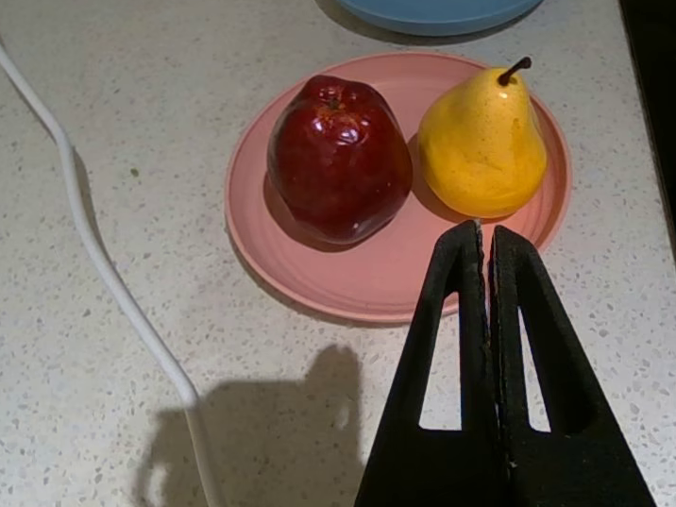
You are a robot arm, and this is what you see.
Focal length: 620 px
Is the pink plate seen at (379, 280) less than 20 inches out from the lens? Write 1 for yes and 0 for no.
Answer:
1
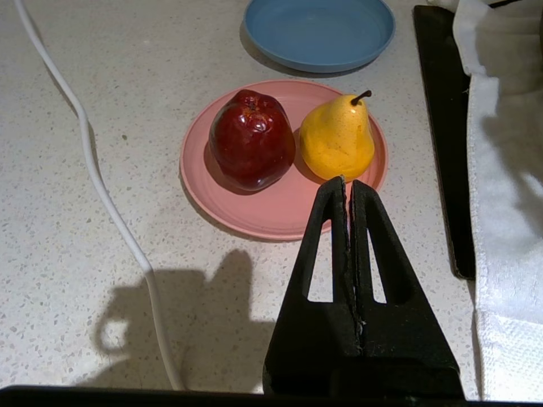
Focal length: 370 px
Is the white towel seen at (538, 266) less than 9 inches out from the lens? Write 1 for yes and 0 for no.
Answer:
0
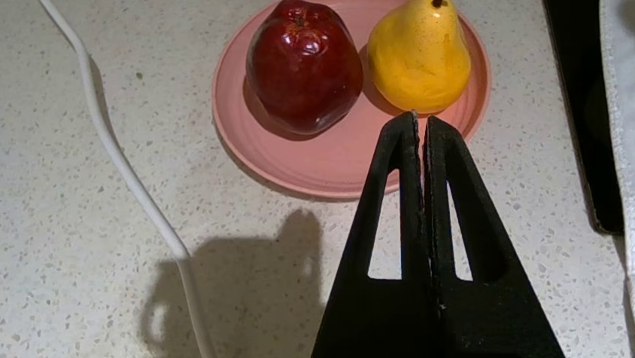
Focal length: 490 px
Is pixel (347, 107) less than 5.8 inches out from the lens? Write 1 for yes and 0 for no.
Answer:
0
